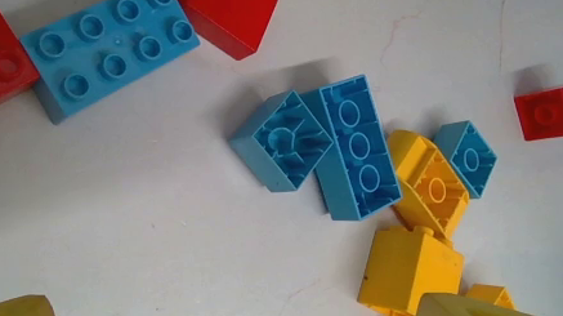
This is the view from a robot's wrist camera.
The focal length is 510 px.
Toward the yellow brick at x=410, y=265, the studded blue brick at x=98, y=49 must move in the image in this vertical direction: down.
If the yellow brick at x=410, y=265 were picked up and set down at the studded blue brick at x=98, y=49, it would have traveled across the image to the left.
